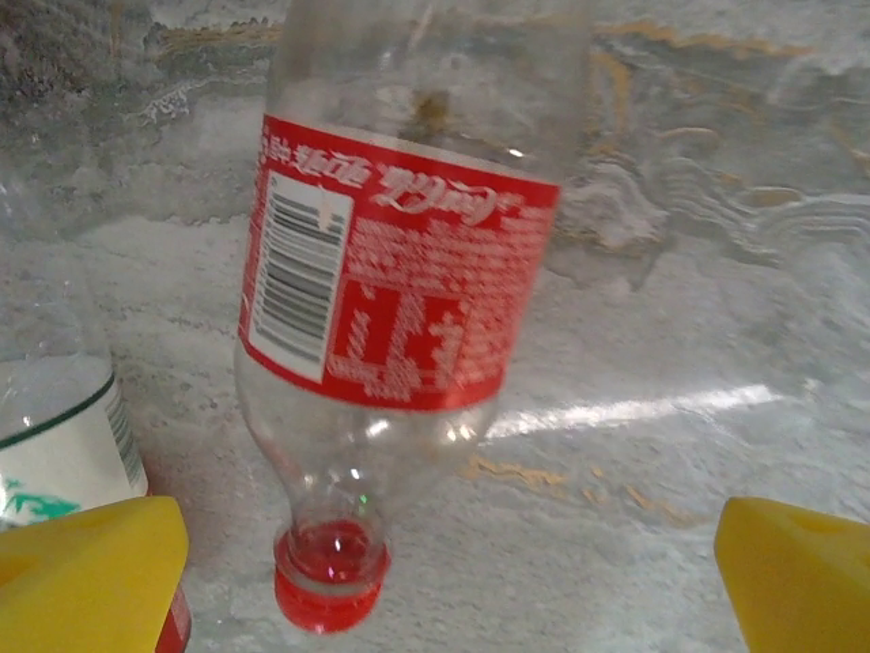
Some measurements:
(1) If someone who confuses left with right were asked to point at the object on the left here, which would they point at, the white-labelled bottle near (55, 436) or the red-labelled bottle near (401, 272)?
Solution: the red-labelled bottle
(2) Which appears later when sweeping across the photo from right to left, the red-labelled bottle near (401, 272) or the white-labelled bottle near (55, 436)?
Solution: the white-labelled bottle
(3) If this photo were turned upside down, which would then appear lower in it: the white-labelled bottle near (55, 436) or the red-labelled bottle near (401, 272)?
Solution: the red-labelled bottle
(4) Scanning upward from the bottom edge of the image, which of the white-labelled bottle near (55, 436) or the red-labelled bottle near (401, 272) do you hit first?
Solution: the white-labelled bottle
